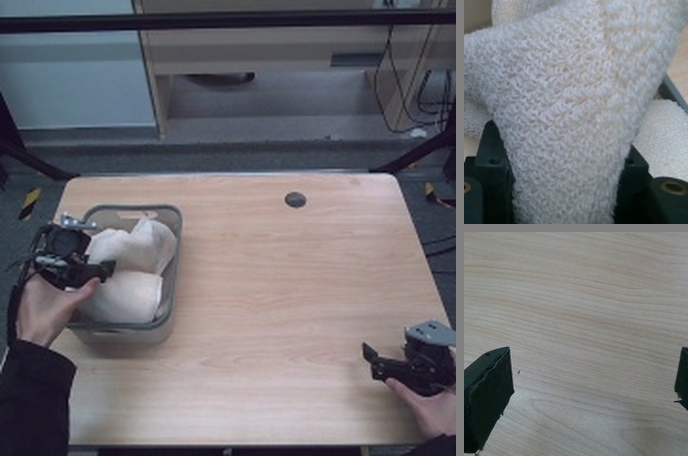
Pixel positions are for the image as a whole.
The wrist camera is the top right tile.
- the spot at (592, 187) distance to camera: 78 millimetres
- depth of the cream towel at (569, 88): 79 millimetres
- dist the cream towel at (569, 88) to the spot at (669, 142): 87 millimetres
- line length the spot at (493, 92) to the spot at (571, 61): 25 millimetres
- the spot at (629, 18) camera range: 83 millimetres
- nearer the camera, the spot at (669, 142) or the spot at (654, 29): the spot at (654, 29)
